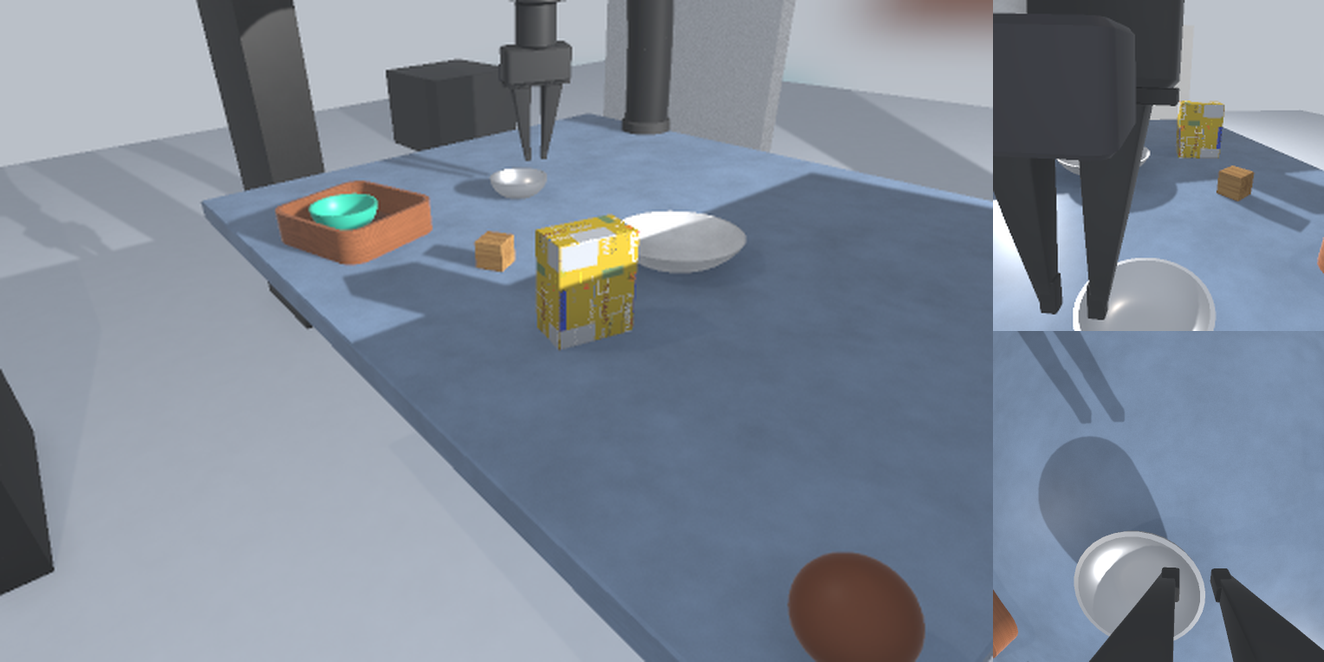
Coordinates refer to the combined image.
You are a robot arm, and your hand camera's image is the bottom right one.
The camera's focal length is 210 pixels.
The gripper's vertical error to the bowl at x=1130, y=577, expressed in its own frame, is 0.9 inches down.
The arm's lateral step to align the jaws with the bowl at x=1130, y=577 is 1.7 inches left.
The remaining forward travel before the fingers are even with the bowl at x=1130, y=577 is 1.5 inches.
